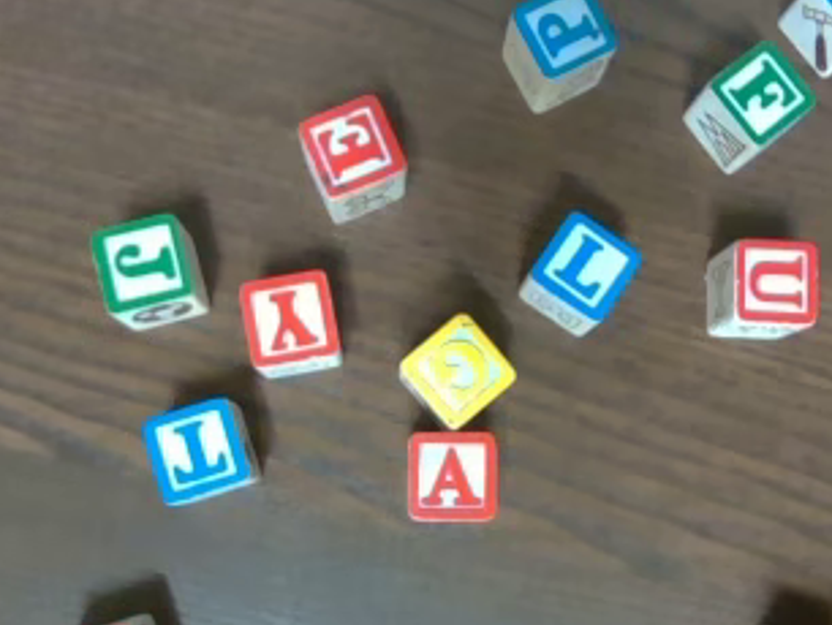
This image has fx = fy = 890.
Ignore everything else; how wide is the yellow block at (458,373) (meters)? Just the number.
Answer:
0.03
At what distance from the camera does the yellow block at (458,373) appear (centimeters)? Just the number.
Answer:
31
